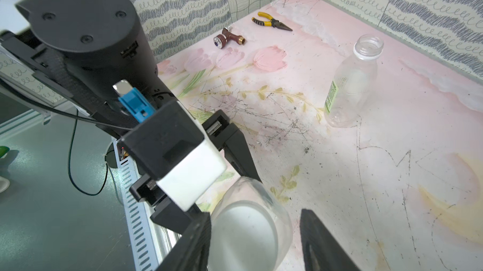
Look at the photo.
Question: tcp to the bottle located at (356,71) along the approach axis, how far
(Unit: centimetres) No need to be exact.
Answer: 24 centimetres in the pointing direction.

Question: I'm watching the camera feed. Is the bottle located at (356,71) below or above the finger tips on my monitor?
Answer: The bottle located at (356,71) appears above the finger tips in the photo.

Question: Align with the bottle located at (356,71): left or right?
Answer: Looks like right.

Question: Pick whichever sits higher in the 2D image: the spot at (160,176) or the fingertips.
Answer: In the 2D image, the spot at (160,176) appears higher than the fingertips.

